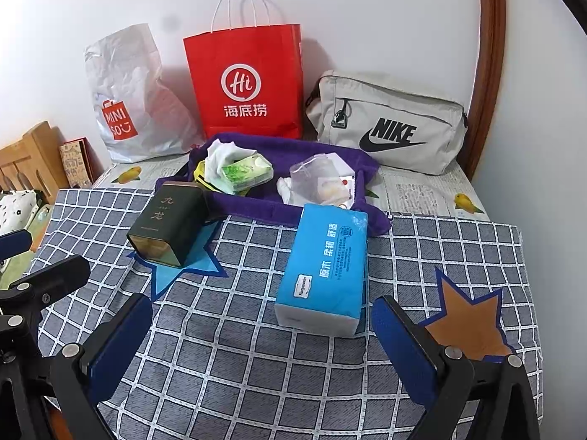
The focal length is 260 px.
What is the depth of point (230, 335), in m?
0.27
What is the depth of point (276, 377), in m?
0.24
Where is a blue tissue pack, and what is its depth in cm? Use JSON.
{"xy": [324, 268], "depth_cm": 26.6}
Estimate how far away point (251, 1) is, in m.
0.44
